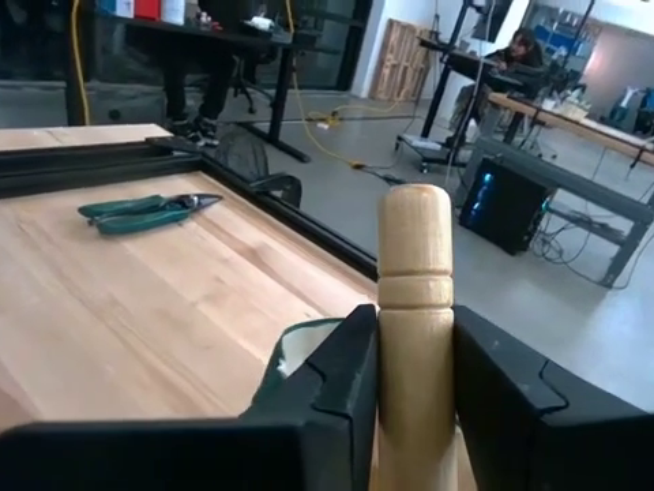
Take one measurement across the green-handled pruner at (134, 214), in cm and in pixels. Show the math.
Real span ~ 13.9 cm
Opposite edges: (89, 221), (210, 205)
Span in pixels = sqrt((210 - 89)**2 + (221 - 205)**2) = 122 px
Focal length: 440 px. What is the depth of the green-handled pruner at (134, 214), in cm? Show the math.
Distance = focal length * real span / span in pixels = 440 * 13.9 / 122 = 50.1 cm
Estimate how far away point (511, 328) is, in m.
2.19
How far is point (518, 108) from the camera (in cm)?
296.8
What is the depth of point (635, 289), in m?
3.05
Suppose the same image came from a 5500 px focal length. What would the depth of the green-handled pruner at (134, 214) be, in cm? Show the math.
Distance = focal length * real span / span in pixels = 5500 * 13.9 / 122 = 626.6 cm
